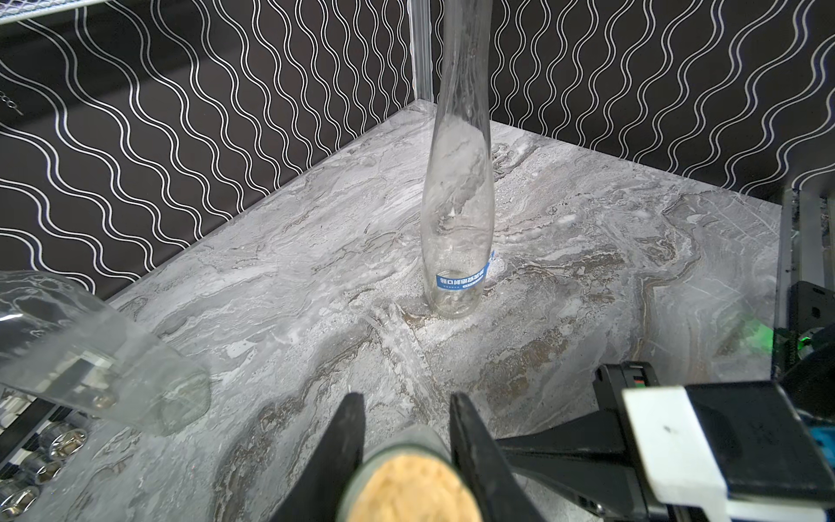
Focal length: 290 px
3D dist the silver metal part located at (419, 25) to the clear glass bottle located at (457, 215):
65.9 cm.
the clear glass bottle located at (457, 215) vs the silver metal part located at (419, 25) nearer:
The clear glass bottle.
